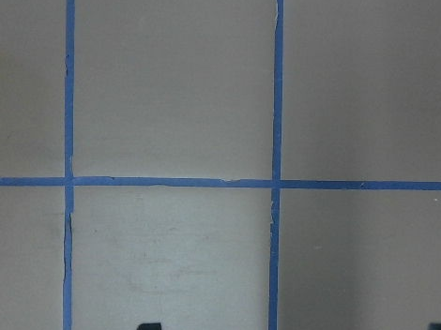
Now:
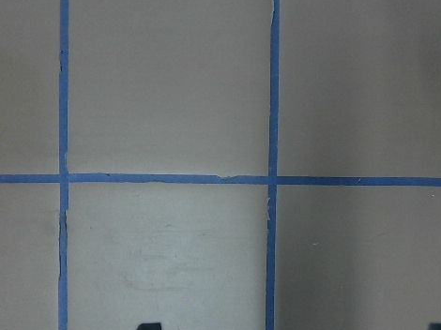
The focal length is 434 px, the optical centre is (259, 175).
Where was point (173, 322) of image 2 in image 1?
[176, 325]
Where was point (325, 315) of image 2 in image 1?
[327, 318]
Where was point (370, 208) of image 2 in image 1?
[373, 212]
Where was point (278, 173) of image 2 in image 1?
[281, 177]
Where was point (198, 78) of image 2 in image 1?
[202, 82]
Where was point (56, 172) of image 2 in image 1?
[62, 175]
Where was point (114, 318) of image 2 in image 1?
[118, 320]
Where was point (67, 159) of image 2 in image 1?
[72, 163]
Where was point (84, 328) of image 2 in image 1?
out of view
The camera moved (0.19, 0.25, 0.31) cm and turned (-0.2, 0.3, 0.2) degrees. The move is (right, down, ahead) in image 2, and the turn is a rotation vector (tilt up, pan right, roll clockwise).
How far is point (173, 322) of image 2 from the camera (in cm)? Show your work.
Match in image 1: (176, 325)
Lens distortion: small
Without the rotation = (176, 325) rotated by (0.2, -0.3, -0.2) degrees = (174, 324)
Shift in y = 324 − 322 = 2 px, too small to triangulate
Estimated depth ≈ 50.9 cm
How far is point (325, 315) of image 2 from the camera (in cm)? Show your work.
Match in image 1: (327, 318)
Lens distortion: small
Without the rotation = (327, 318) rotated by (0.2, -0.3, -0.2) degrees = (325, 316)
Shift in y = 316 − 315 = 1 px, too small to triangulate
Estimated depth ≈ 51.2 cm
